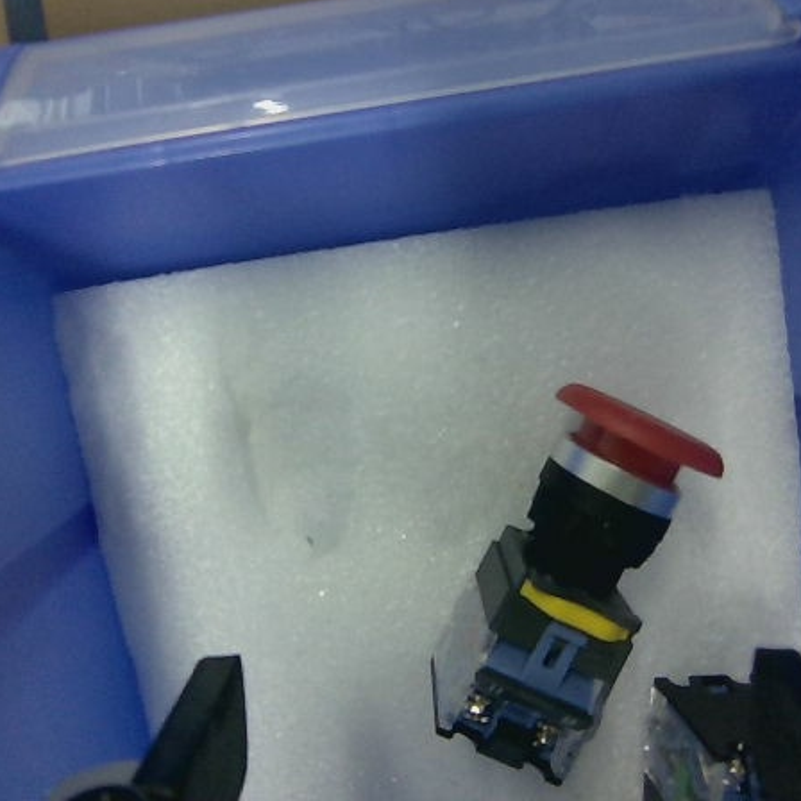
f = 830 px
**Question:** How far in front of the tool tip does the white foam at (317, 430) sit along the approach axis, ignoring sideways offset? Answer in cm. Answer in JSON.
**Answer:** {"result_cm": 4.6}

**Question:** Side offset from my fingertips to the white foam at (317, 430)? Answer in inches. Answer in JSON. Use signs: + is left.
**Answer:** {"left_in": 1.6}

